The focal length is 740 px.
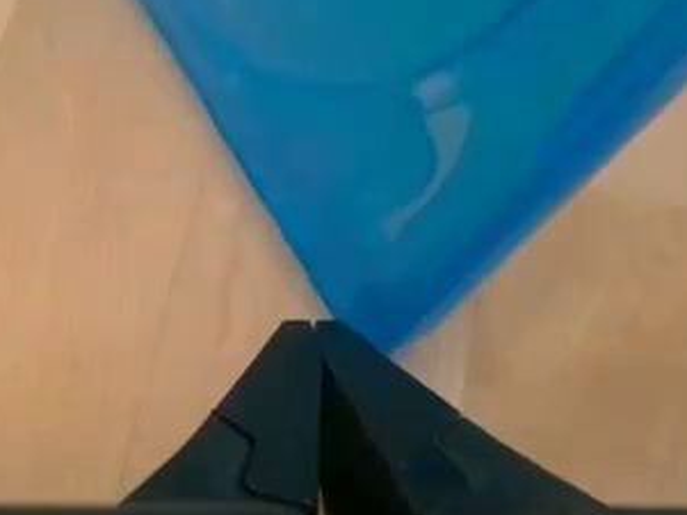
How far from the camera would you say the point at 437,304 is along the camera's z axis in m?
0.112

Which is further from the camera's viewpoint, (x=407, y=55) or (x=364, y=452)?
(x=407, y=55)

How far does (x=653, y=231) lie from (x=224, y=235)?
0.215 ft

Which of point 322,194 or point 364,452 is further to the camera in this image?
point 322,194

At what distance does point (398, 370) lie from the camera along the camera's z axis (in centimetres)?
8.8

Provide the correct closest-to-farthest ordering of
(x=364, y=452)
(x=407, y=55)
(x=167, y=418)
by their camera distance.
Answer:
(x=364, y=452) < (x=167, y=418) < (x=407, y=55)

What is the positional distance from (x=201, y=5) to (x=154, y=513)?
0.374 feet

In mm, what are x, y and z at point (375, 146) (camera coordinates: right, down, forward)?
(5, -18, 122)

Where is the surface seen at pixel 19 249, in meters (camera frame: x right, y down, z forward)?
(-0.052, -0.001, 0.113)

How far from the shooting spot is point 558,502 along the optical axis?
6.2 cm

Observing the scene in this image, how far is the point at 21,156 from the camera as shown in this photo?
0.392 ft

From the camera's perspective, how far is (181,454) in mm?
66

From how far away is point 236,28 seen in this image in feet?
0.429

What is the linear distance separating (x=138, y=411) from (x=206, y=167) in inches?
1.60

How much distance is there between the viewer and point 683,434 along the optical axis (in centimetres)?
10.8

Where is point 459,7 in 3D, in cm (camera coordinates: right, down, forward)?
(2.0, -4.3, 13.1)

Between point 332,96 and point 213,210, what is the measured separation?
0.029 meters

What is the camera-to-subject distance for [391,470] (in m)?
0.067

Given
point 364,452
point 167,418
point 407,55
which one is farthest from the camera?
point 407,55

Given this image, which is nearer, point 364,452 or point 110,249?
point 364,452

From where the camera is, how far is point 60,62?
0.127 m

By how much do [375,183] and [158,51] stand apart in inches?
1.83
